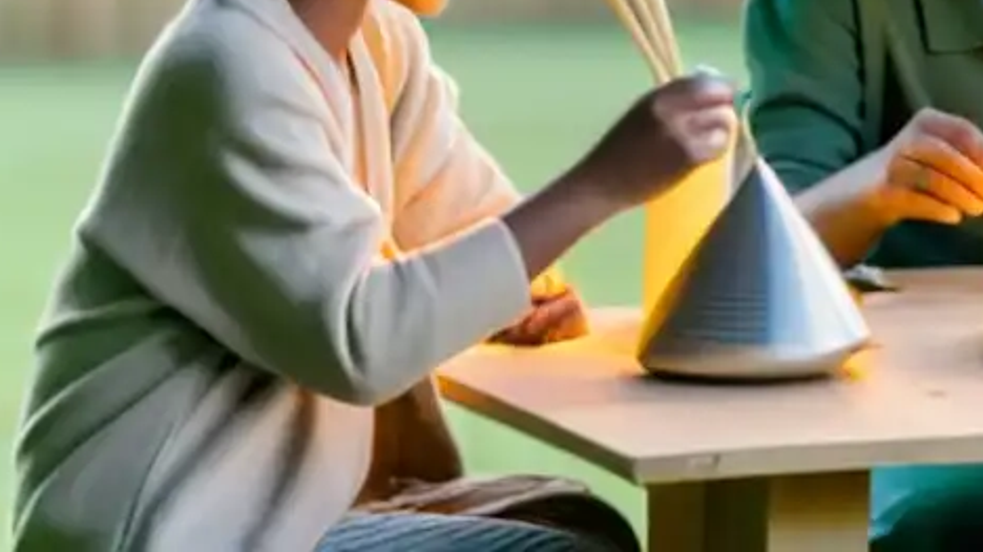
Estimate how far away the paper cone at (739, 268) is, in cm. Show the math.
Edge pixels: (641, 338), (869, 338)
Real span ≈ 12.8 cm
Span in the image = 869 − 641 = 228 px
Focal length ≈ 6870 px
Depth = focal length × real span ÷ span in the image = 6870 × 12.8 ÷ 228 = 385.7 cm
